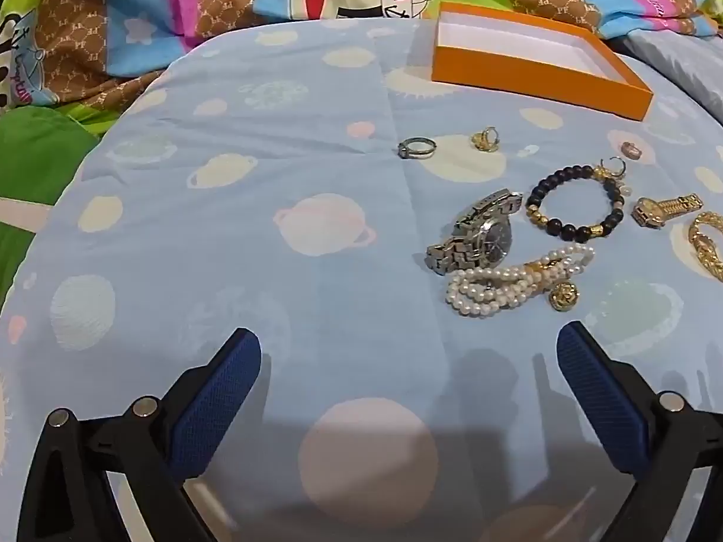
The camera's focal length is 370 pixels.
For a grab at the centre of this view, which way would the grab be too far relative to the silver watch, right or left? left
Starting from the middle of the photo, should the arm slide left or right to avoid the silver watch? left
